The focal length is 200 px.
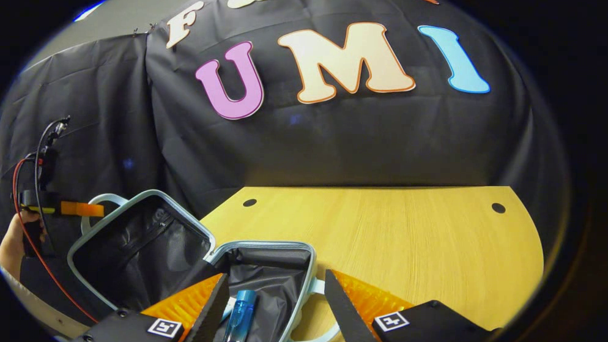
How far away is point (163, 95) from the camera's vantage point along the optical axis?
28.03 inches

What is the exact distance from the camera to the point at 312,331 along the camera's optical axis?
219mm

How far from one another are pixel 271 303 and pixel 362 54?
74.6 centimetres

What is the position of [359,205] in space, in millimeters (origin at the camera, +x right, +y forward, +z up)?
(173, 575, -114)

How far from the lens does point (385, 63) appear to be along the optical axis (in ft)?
1.558

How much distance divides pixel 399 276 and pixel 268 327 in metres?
0.267

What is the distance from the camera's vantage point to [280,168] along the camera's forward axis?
72.2 centimetres

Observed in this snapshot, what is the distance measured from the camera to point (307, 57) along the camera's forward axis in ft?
1.734

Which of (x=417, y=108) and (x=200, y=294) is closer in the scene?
(x=200, y=294)

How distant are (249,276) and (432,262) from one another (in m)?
0.400

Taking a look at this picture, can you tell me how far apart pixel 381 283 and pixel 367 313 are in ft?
0.963

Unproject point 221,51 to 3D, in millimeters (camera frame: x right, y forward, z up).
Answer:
(-289, 586, 550)

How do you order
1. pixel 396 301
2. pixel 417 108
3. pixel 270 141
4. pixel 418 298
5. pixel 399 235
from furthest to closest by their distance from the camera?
pixel 270 141 → pixel 417 108 → pixel 399 235 → pixel 418 298 → pixel 396 301

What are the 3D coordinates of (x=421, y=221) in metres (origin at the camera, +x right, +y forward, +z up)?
(0.319, 0.442, -0.139)

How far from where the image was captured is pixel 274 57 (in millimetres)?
553

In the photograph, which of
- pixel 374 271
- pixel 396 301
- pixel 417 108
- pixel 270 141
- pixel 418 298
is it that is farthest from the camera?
pixel 270 141

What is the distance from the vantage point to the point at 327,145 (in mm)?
639

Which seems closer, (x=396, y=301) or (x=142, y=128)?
(x=396, y=301)

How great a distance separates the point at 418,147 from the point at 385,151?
0.117m

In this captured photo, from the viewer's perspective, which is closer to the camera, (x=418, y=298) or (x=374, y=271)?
(x=418, y=298)

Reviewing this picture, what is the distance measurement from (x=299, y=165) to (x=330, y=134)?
0.558 ft

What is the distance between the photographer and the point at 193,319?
2.34 inches

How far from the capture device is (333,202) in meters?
0.614
